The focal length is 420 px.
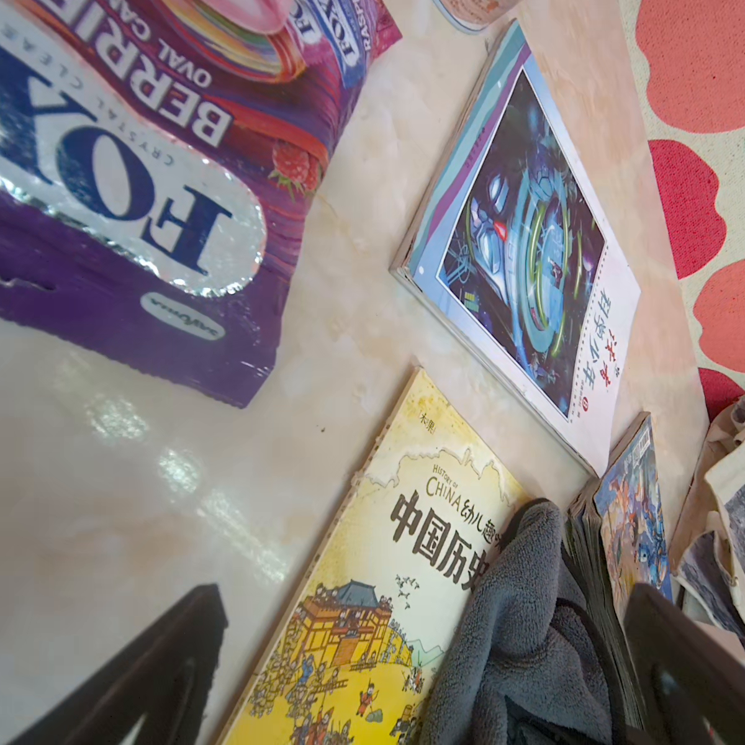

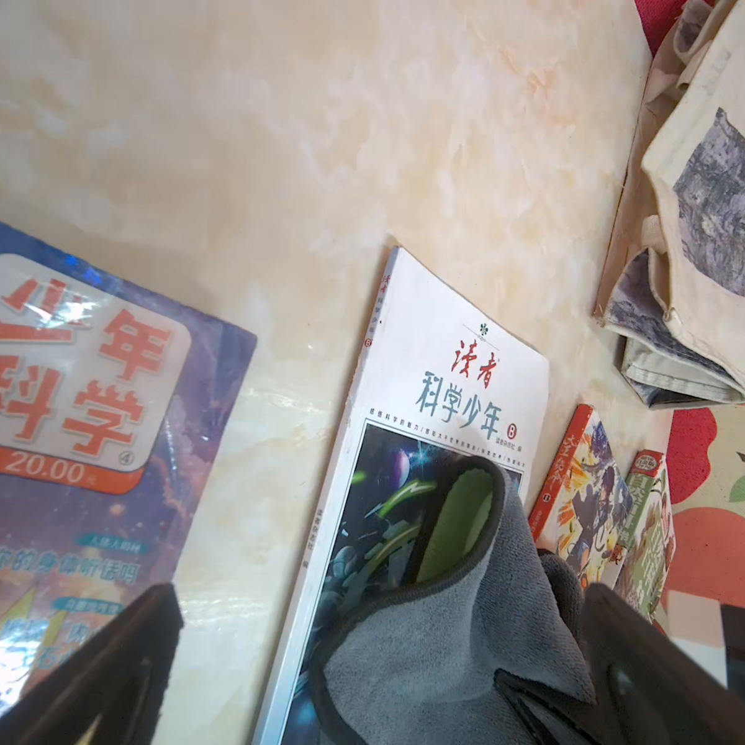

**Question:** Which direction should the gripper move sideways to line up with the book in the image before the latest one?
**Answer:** Right

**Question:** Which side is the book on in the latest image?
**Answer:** Left

